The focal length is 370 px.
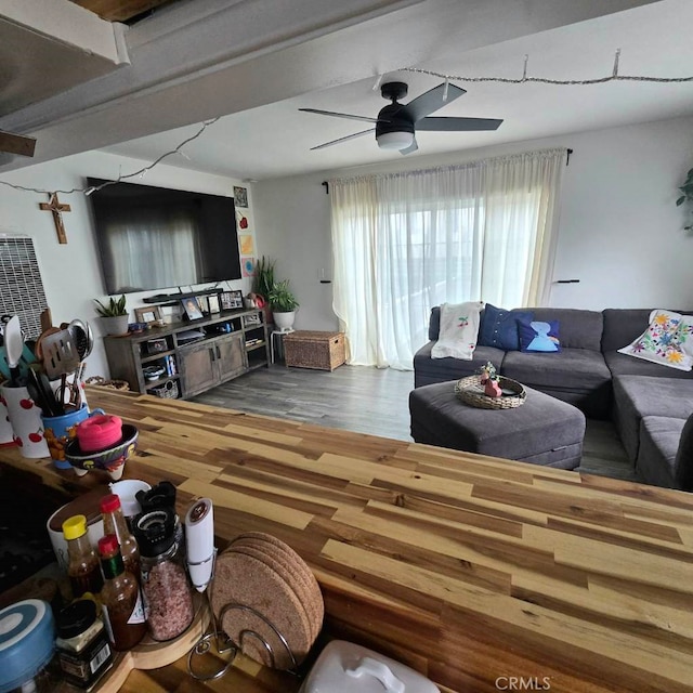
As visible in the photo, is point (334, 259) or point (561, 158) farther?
point (334, 259)

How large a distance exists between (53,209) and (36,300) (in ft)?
2.38

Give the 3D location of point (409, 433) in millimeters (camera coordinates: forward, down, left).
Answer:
(2832, 670, -487)

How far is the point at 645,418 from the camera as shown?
2.06 metres

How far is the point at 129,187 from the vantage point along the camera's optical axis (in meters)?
3.29

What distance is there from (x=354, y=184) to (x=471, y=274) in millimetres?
1684

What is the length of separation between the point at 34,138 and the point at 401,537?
1.33 meters

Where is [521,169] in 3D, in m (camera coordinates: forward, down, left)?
(3.54, -1.70, -1.68)

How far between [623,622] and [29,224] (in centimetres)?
376

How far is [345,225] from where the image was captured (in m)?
4.39

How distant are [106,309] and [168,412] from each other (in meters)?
2.57

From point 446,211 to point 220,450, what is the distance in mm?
3685

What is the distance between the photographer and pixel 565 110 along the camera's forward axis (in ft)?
8.91

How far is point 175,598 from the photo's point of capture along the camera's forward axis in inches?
23.2

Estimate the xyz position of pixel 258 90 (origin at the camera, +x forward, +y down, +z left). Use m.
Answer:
(0.79, -0.55, 0.19)

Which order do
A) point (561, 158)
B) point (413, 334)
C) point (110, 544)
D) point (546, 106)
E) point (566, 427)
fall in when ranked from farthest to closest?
point (413, 334), point (561, 158), point (546, 106), point (566, 427), point (110, 544)

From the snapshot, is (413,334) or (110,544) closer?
(110,544)

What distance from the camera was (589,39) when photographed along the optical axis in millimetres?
1706

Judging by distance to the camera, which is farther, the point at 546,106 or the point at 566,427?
the point at 546,106

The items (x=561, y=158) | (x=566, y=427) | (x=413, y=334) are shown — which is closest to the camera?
(x=566, y=427)

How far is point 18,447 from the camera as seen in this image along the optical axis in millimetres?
1042

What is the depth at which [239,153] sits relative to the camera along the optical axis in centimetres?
343

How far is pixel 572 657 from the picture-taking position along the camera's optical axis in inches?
18.1
